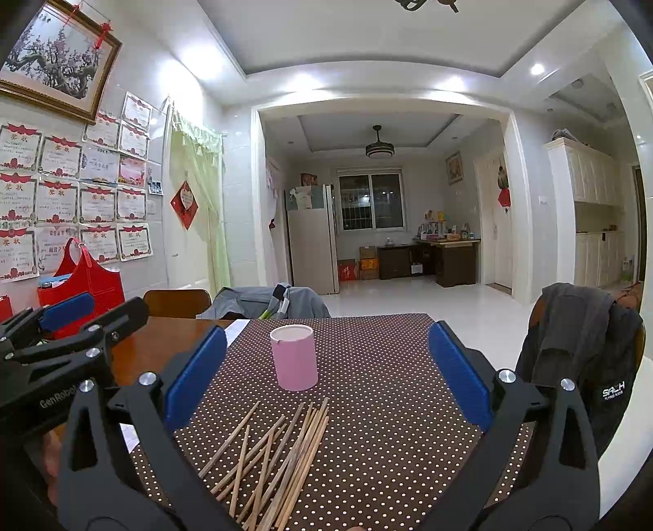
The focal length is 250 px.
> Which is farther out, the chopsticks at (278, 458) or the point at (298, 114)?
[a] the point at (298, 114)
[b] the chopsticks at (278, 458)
a
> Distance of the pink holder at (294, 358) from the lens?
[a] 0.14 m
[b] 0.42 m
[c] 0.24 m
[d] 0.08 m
b
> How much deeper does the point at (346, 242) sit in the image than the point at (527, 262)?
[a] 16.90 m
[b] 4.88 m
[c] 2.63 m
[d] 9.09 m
c
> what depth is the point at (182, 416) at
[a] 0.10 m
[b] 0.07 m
b
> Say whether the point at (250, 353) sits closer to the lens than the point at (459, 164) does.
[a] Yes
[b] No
a
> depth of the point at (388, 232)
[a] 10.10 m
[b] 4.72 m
b
